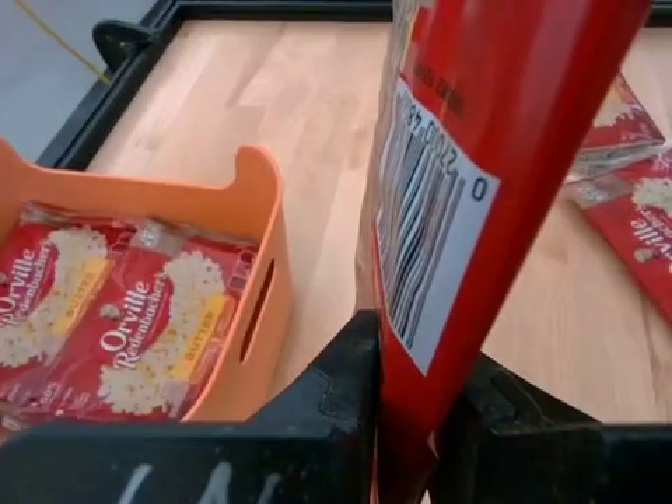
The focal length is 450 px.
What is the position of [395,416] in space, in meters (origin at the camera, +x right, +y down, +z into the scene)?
(0.010, 0.028, 0.077)

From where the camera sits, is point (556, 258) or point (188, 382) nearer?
point (188, 382)

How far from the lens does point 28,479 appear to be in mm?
37

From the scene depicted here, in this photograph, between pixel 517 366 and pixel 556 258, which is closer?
pixel 517 366

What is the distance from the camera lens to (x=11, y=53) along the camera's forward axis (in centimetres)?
232.0

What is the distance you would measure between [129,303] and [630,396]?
0.332 metres

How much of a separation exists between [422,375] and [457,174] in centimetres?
3.2

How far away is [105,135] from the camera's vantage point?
0.472m

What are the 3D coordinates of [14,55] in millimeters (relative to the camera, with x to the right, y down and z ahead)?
(-1616, -991, 2318)

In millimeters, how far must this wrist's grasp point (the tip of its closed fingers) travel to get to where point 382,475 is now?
34

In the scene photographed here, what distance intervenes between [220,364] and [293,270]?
0.163 m

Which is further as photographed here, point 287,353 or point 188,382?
point 287,353

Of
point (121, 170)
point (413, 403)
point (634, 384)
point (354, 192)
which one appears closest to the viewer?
point (413, 403)

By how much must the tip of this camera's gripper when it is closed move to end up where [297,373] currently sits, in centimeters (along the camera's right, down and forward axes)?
(-4.0, 6.3, 20.4)

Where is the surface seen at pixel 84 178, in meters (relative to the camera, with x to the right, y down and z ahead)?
(-0.183, -0.053, 0.334)

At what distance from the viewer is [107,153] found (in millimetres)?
460

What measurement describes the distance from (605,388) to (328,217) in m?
0.235

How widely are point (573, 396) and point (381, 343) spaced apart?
0.255 meters

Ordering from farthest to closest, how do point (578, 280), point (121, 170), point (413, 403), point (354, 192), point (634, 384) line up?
point (121, 170) > point (354, 192) > point (578, 280) > point (634, 384) > point (413, 403)

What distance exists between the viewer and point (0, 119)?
2023 mm

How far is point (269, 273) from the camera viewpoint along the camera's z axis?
0.259 m

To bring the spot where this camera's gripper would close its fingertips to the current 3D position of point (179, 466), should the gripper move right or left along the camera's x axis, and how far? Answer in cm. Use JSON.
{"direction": "left", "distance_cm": 2.6}

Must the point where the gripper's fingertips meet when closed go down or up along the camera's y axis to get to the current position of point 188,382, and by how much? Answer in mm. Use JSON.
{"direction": "down", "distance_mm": 60}

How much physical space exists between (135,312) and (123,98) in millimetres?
294

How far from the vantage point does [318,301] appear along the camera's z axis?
1.117 ft

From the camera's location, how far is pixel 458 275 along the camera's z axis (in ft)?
0.198

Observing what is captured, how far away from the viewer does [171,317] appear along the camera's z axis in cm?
30.3
